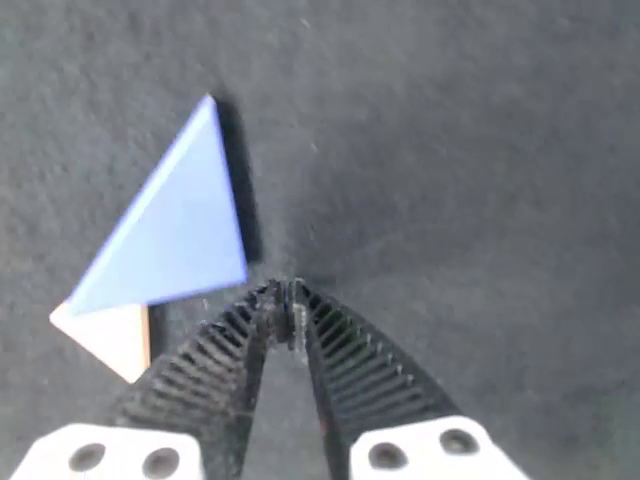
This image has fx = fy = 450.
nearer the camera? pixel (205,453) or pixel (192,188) pixel (205,453)
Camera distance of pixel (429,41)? 105 millimetres
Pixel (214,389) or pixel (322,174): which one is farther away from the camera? pixel (322,174)
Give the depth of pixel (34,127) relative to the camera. 114 millimetres
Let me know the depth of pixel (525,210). 121 millimetres
